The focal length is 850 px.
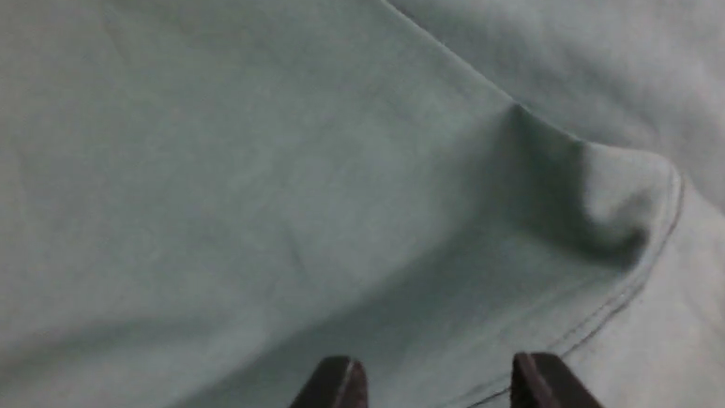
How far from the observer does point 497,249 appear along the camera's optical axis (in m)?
0.221

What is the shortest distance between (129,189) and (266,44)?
51mm

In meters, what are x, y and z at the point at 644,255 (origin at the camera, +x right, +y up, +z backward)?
(0.074, -0.014, -0.220)

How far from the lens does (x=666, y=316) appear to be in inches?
8.62

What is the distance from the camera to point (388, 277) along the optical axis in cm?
22.0

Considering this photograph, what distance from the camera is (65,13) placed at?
0.729 feet

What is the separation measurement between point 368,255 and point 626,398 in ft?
0.251

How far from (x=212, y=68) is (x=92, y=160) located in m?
0.038

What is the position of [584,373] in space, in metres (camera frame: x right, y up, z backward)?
(0.057, -0.044, -0.216)

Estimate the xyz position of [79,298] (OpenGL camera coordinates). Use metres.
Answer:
(-0.070, -0.024, -0.217)

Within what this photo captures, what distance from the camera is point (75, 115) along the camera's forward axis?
221 millimetres

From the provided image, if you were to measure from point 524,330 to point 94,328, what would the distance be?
10.8 cm

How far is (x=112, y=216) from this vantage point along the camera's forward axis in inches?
8.63

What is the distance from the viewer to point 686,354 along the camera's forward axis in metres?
0.219

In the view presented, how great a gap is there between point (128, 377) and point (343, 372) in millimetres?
125

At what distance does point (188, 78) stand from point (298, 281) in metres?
0.060

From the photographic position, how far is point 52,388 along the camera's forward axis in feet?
0.706

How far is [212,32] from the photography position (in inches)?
8.80
